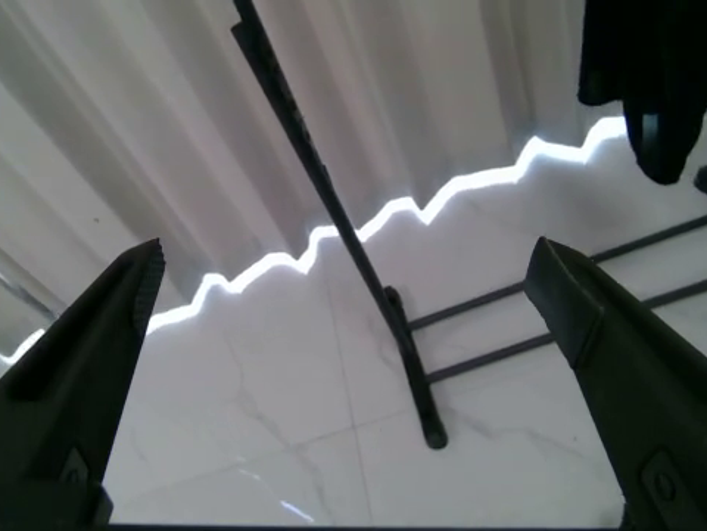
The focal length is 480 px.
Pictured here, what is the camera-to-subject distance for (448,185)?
134.5 centimetres

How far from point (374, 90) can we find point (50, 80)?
0.74 m

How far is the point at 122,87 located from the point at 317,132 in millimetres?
470

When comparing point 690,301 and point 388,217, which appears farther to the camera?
point 388,217

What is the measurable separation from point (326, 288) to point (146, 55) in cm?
68.9

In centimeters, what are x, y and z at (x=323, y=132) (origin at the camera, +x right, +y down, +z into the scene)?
(-8.0, -34.2, 122.6)

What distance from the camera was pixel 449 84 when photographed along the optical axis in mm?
1211

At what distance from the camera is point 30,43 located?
36.95 inches

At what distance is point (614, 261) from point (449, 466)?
54.7cm

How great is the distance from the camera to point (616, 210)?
44.12 inches

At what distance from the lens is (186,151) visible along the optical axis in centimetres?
117.1

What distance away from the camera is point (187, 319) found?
52.69 inches

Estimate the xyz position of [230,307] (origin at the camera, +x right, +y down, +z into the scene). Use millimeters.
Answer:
(-348, 118, 1318)

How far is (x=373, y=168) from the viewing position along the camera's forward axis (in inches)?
52.42

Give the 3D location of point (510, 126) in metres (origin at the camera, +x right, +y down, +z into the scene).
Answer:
(0.410, -0.368, 1.307)

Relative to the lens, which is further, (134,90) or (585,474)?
(134,90)

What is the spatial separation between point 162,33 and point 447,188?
799 millimetres

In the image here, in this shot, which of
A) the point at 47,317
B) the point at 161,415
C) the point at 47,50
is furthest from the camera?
the point at 47,317

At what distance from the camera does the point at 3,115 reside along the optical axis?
39.38 inches

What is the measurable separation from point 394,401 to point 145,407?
26.01 inches

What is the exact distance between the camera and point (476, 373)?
95.2 cm

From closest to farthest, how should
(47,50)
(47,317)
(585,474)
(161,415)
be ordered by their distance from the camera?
1. (585,474)
2. (47,50)
3. (161,415)
4. (47,317)

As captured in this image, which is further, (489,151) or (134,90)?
(489,151)
